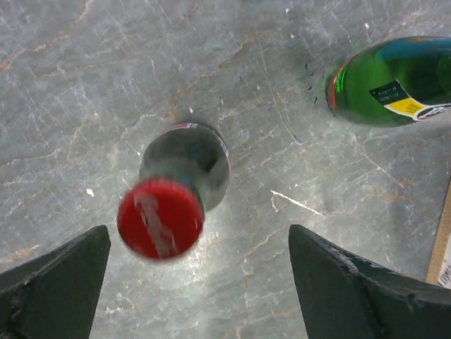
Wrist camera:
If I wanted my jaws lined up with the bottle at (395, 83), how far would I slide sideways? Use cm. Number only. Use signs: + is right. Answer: 13.2
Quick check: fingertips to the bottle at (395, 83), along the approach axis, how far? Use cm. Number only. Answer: 10.2
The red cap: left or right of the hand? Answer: left
